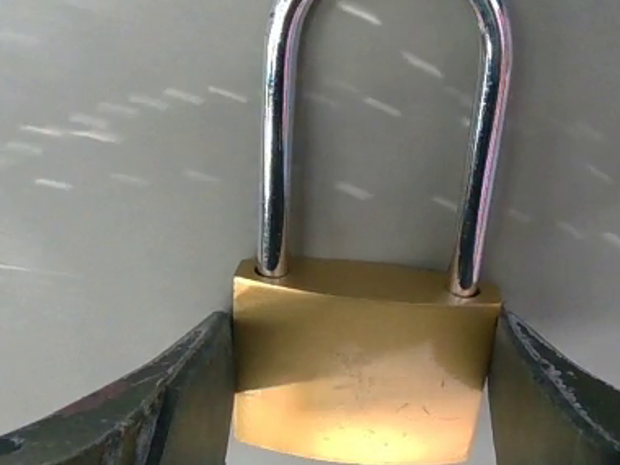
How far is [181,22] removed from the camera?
0.400 feet

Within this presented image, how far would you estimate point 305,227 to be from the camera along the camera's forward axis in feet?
0.464

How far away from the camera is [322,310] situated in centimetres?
14.0

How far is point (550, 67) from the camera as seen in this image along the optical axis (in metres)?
0.121

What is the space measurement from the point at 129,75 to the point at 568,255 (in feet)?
0.331

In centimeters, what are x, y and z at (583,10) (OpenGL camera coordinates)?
(5.2, 4.2, -11.6)

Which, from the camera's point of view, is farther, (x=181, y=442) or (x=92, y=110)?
(x=92, y=110)

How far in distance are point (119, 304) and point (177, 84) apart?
0.055 metres

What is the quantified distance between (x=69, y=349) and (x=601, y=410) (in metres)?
0.123

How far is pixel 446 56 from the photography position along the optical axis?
12.2 centimetres

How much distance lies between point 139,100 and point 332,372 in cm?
7.1

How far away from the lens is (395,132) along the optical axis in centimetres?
13.0

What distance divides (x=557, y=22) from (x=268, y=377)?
9.8 centimetres

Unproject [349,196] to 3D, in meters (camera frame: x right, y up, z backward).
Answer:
(0.009, 0.008, -0.137)

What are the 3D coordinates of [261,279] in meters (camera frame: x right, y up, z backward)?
(-0.010, -0.010, -0.141)

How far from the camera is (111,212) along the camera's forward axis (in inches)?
5.59

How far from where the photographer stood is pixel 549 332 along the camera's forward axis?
0.496ft

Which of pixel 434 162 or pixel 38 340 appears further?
pixel 38 340

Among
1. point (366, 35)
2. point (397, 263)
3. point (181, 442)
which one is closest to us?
point (181, 442)

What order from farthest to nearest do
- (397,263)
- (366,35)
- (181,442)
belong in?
(397,263) → (366,35) → (181,442)

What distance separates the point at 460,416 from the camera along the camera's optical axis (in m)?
0.148

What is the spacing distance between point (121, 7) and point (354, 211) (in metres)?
0.060
